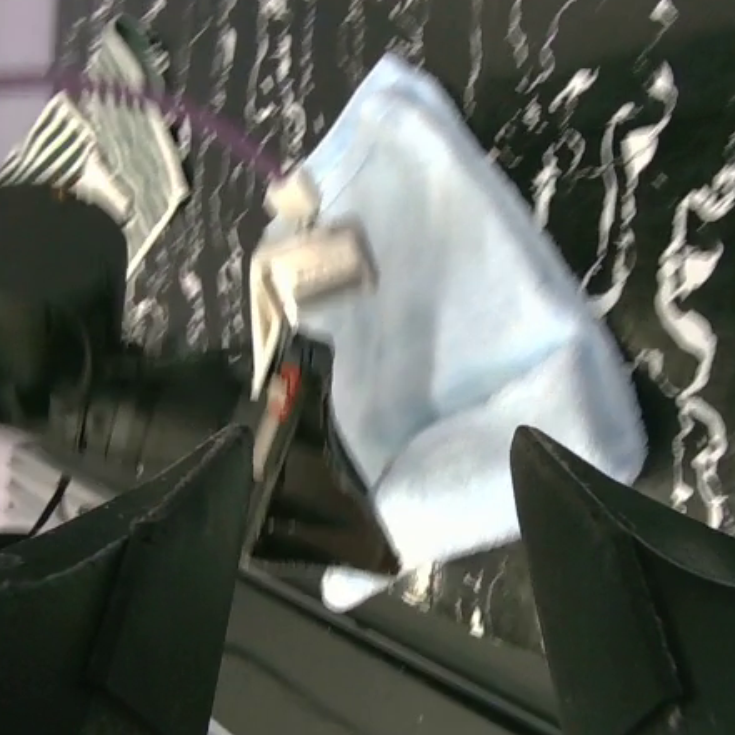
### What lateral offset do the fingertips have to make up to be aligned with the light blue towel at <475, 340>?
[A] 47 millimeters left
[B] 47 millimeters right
[B]

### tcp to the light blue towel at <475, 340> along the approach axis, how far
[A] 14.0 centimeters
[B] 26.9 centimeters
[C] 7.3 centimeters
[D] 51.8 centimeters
[A]

